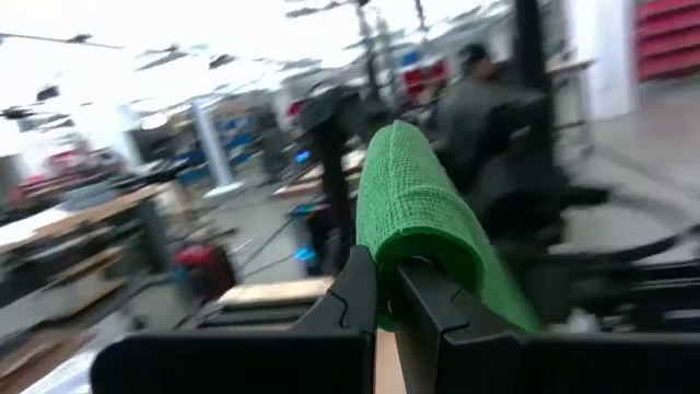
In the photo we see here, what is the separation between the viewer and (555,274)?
0.779ft

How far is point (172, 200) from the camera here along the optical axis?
434.7 cm

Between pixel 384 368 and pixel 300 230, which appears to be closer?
pixel 384 368

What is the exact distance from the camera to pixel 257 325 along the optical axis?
2.425ft

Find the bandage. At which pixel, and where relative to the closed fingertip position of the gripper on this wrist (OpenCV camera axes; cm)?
(421,219), offset (0.9, -1.4, -1.1)

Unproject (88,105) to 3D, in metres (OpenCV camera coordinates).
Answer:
(-2.872, -1.023, 3.808)

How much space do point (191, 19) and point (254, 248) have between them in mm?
2910

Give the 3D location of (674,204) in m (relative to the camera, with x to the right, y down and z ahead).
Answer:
(2.264, 0.031, 2.460)

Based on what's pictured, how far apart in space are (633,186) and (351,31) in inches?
139.01

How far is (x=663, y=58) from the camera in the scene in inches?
178.24

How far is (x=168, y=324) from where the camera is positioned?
2790 mm

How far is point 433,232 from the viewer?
96 mm

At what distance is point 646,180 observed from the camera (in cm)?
294.2

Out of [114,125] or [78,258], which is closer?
[78,258]

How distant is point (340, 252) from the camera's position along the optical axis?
0.652 metres

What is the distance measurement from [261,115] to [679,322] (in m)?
4.904

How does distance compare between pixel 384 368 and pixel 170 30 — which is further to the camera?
pixel 170 30

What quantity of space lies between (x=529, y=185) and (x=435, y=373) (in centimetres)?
19.9
